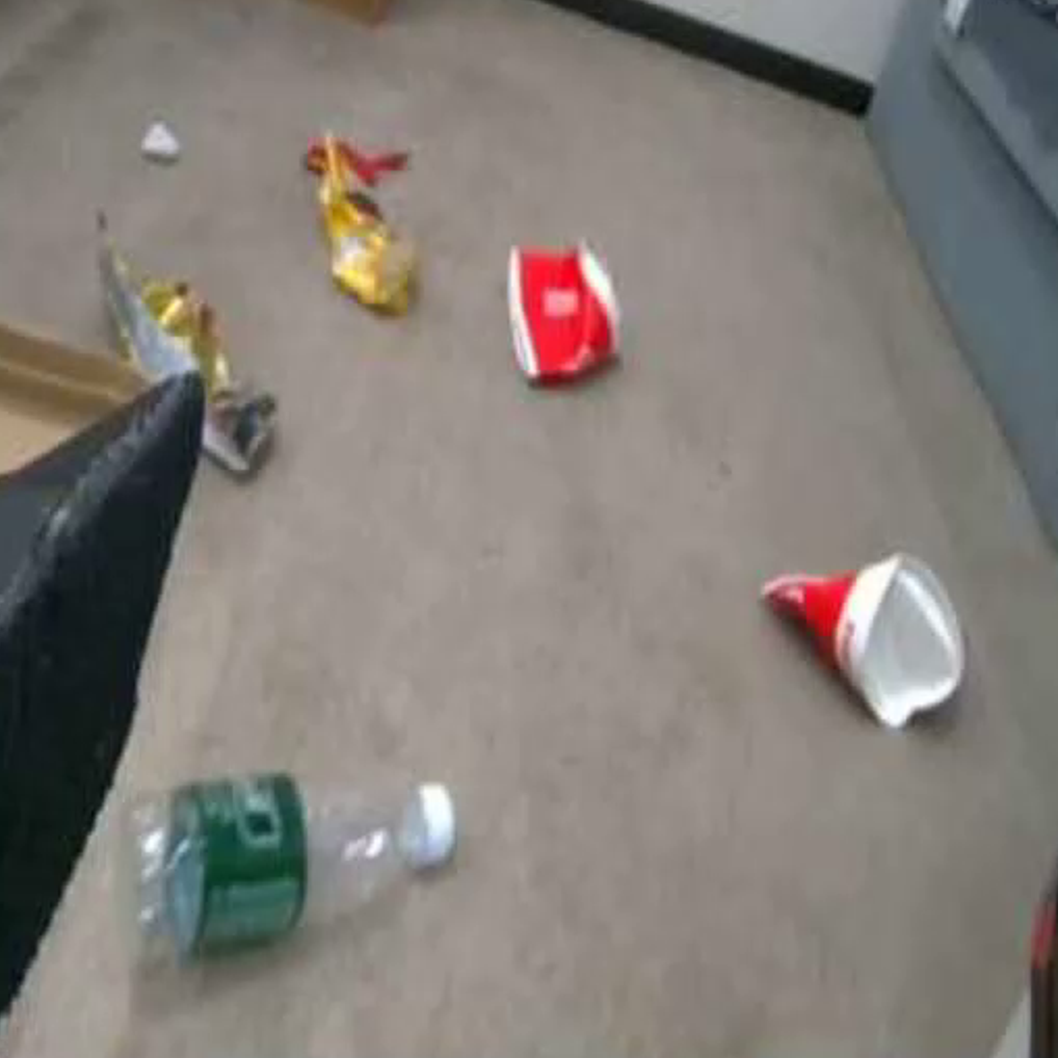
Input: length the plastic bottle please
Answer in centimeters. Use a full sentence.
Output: The overall length of the plastic bottle works out to 16.4 cm.
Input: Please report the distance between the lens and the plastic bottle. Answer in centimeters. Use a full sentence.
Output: Judging by eye, the plastic bottle is 46.5 cm from the camera.
